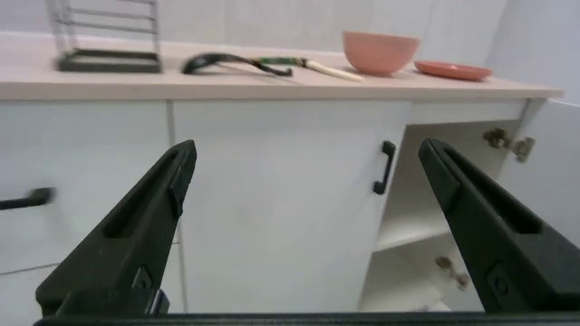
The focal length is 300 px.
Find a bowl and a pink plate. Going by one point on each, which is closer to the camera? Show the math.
Bowl: pixel (379, 53), depth ≈ 53.2 cm
Pink plate: pixel (441, 69), depth ≈ 64.8 cm
Compare the depths: 53.2 < 64.8
Answer: bowl
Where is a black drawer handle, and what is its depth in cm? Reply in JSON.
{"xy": [41, 195], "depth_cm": 33.1}
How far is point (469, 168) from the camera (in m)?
0.103
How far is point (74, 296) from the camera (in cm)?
6.2
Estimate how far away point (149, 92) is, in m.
0.332
